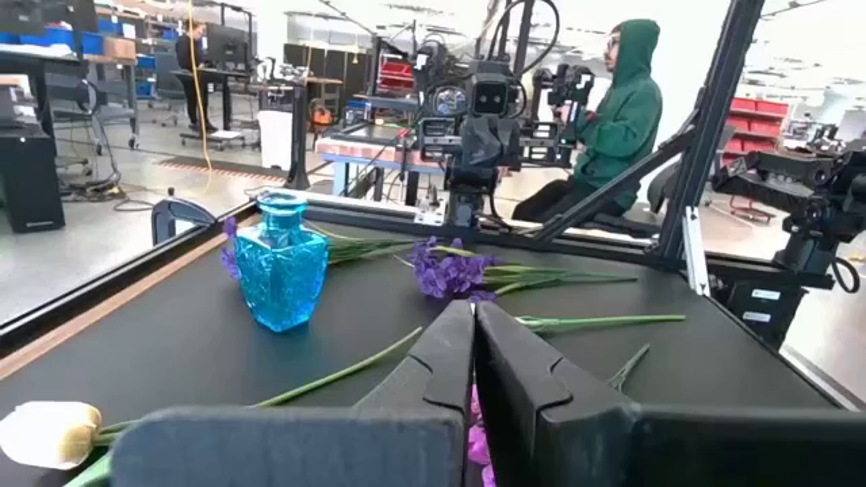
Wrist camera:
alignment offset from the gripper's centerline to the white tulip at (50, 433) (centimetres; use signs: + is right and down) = (-24.9, 14.4)
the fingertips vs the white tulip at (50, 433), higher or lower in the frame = higher
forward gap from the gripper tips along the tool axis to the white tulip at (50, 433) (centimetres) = 11.6
